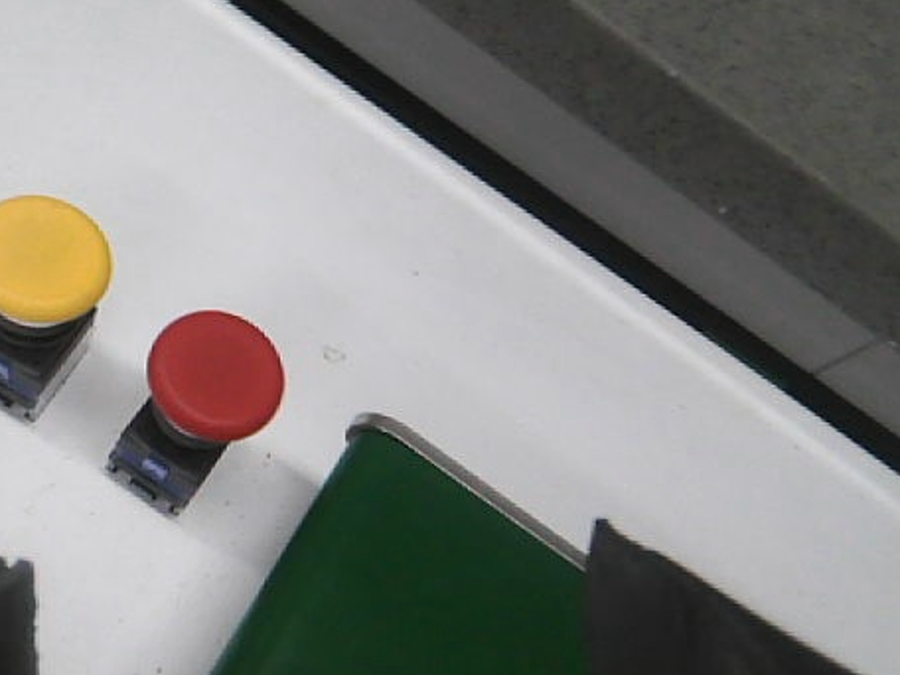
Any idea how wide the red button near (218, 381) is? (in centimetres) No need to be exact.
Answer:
4 centimetres
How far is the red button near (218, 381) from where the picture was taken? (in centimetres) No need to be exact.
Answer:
26 centimetres
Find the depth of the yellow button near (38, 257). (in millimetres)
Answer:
261 millimetres
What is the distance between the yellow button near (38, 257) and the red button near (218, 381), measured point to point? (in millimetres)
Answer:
58 millimetres
